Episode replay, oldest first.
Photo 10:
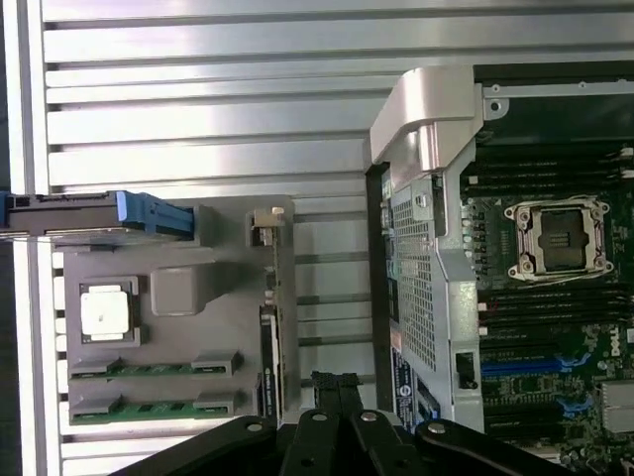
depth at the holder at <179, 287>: 23.1 centimeters
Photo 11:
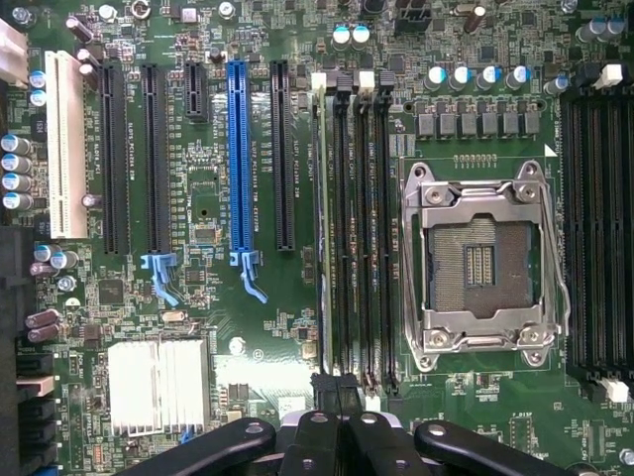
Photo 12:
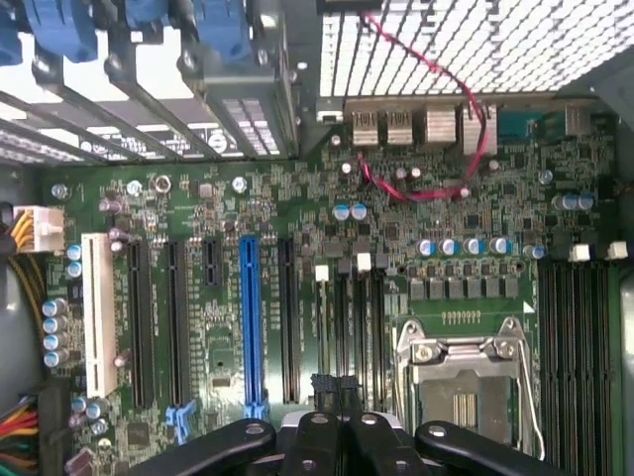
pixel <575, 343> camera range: 21.8 centimeters
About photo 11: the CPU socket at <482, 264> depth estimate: 19.2 centimeters
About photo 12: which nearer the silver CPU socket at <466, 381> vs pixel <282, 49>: pixel <282, 49>
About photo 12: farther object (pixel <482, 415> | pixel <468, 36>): pixel <482, 415>
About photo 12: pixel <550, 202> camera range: 21.8 centimeters
